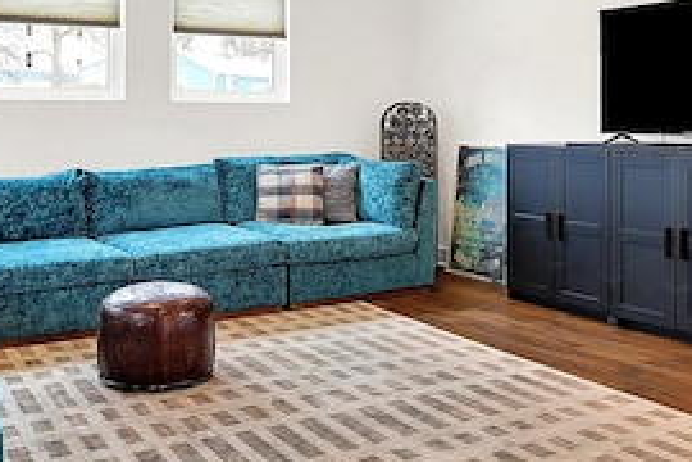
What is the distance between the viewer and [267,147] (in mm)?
6006

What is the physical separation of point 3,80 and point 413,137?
2.99 meters

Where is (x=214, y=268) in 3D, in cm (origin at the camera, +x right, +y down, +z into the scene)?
(-75, 19, 471)

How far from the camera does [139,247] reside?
460 cm

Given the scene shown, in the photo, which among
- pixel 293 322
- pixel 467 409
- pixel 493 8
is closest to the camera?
pixel 467 409

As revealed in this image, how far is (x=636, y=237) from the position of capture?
178 inches

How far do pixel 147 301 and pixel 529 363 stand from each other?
1.79 m

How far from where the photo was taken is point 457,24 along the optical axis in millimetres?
6102

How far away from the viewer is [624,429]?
10.4 feet

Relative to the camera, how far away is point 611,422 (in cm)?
323

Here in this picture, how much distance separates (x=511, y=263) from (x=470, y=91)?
57.0 inches

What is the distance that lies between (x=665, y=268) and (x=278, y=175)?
2.48 metres

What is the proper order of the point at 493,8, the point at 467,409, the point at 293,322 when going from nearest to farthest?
the point at 467,409 → the point at 293,322 → the point at 493,8

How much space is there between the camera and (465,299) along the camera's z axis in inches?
212

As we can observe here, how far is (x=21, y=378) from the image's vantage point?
12.2 ft

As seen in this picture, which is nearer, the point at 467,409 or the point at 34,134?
the point at 467,409

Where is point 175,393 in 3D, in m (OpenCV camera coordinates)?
(-0.71, 0.66, 3.54)

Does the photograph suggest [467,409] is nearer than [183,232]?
Yes

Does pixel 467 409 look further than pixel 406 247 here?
No

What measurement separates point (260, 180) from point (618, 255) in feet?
7.63

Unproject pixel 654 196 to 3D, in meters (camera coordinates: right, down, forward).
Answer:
(1.64, -0.20, 4.40)

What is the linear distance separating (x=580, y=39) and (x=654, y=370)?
2.23 m

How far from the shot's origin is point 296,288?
16.6ft
